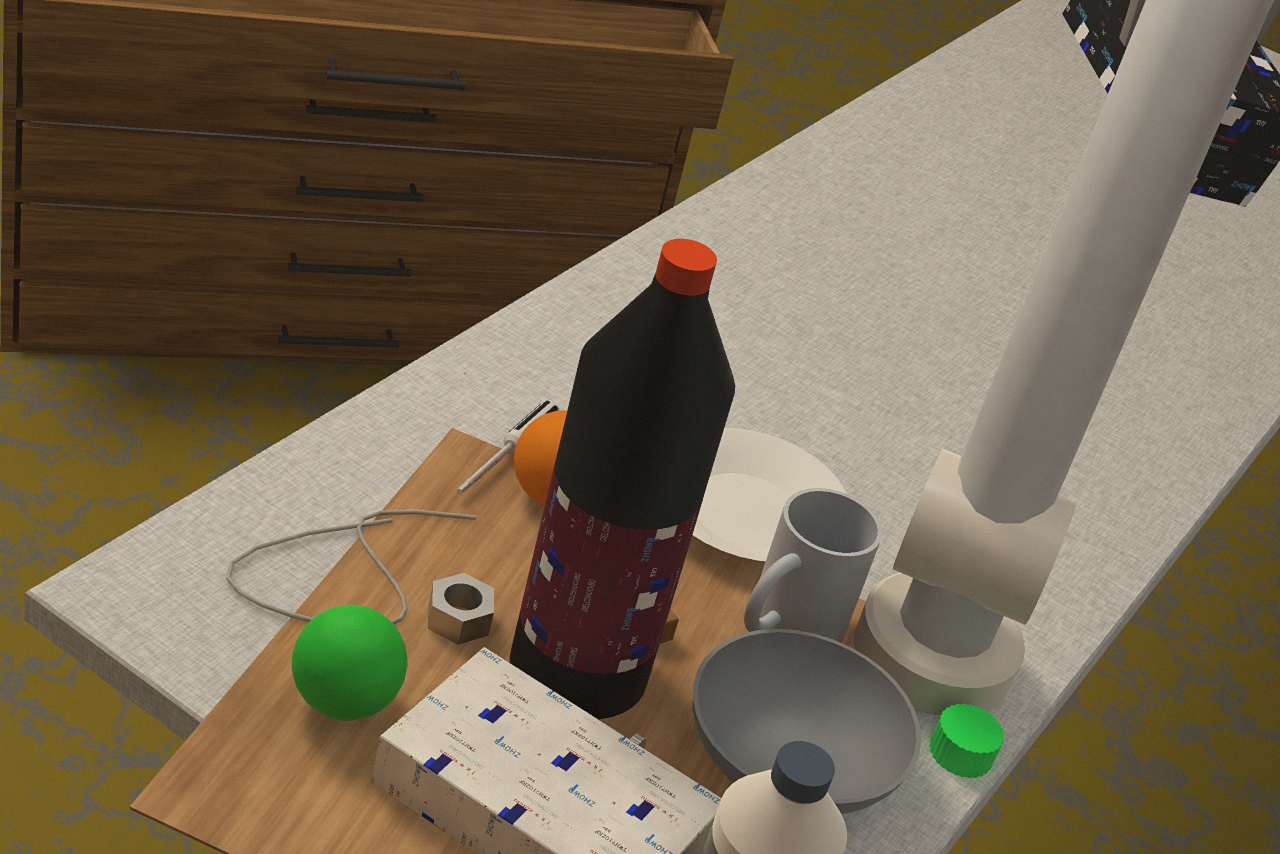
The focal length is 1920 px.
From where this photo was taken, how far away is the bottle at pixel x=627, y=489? ~1.06 m.
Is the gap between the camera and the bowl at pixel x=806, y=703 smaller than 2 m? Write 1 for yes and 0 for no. 1
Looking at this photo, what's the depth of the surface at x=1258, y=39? ~1.30 m.
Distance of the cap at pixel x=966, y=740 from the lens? ~1.19 m.
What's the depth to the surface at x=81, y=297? ~2.57 m.
